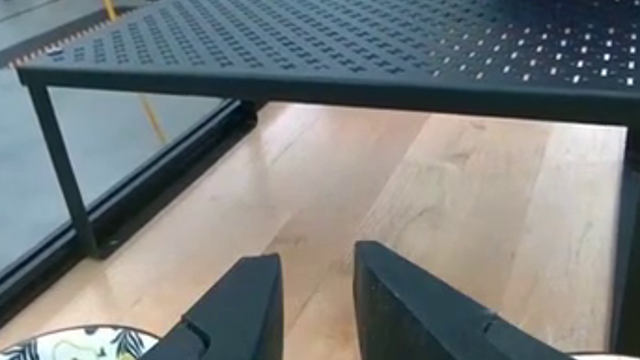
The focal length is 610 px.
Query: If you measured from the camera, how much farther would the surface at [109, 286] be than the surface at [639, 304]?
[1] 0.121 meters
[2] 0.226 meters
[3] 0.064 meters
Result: 1
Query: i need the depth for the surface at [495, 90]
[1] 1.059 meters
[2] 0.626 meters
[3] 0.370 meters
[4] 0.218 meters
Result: 4
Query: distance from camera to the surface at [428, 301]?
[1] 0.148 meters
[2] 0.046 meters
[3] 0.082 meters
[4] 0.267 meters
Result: 3
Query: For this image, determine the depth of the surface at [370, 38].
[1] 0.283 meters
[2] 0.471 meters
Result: 1
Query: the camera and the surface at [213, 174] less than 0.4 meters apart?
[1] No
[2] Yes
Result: 1
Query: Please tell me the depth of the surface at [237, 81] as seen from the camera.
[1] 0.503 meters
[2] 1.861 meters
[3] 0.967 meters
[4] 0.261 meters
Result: 4
